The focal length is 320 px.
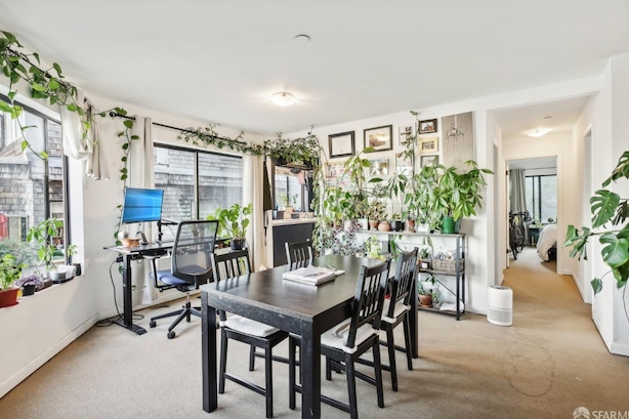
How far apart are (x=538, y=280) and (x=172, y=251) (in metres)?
5.50

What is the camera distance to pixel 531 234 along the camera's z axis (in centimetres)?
898

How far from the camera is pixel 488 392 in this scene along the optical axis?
216 centimetres

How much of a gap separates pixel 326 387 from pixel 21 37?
3.26 metres

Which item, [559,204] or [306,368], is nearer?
[306,368]

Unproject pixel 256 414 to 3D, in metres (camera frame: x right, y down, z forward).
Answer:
(-0.36, 1.27, 1.98)

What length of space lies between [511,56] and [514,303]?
3000 millimetres

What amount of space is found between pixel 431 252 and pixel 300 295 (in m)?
2.64

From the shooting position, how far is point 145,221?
11.8 ft

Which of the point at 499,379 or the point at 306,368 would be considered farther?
the point at 499,379

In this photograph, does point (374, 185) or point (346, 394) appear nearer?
point (346, 394)

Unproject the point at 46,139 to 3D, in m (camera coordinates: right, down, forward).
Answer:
(-2.58, -0.67, 3.06)

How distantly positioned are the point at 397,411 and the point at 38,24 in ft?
11.0

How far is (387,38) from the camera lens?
90.0 inches

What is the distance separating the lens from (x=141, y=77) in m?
2.91

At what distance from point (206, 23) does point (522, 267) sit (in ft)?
21.8

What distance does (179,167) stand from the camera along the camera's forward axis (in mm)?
4487

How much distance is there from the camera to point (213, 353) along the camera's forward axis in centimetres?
202

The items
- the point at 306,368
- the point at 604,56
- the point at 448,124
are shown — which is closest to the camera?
the point at 306,368

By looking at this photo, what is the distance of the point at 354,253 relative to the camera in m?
4.41

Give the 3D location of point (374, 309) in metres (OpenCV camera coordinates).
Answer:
(0.37, 0.62, 1.97)

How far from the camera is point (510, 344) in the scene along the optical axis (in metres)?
2.89

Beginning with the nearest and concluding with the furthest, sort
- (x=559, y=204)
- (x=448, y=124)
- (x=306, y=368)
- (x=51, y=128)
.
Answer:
(x=306, y=368), (x=51, y=128), (x=448, y=124), (x=559, y=204)
